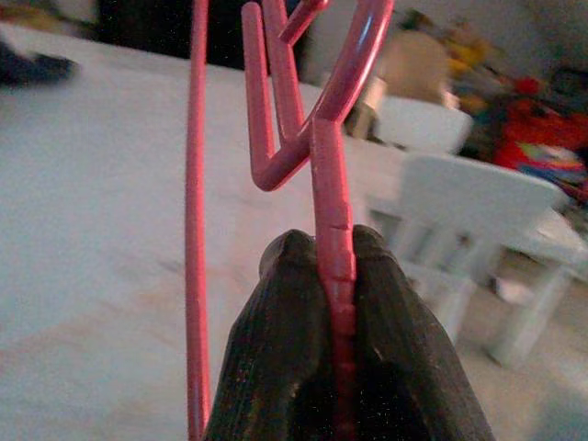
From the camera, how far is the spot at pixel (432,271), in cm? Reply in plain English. Somewhere near 102.8 centimetres.
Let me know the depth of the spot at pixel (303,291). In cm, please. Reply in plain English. I'd say 6.5 centimetres.
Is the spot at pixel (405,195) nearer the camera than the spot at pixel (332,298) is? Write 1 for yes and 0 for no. 0
